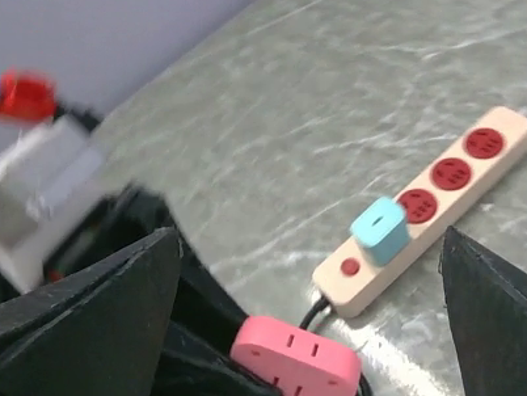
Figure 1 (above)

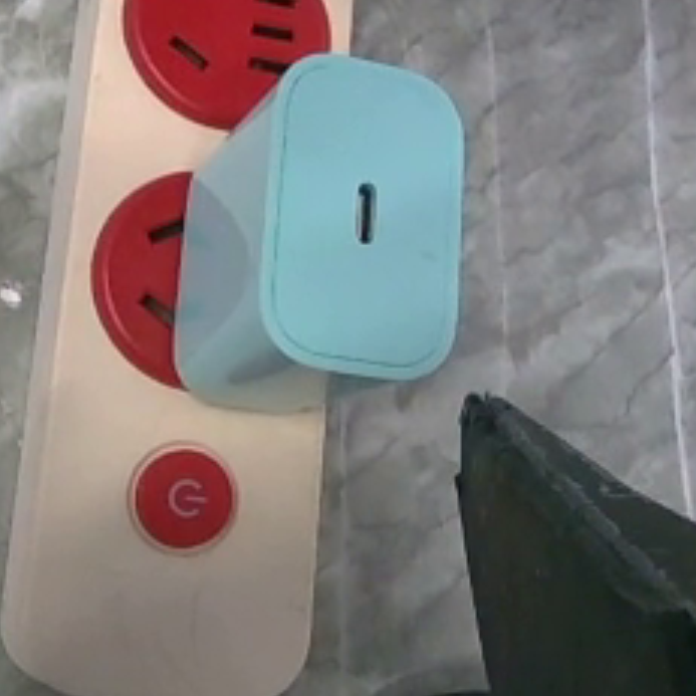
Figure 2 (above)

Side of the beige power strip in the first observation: right.
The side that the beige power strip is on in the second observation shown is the left.
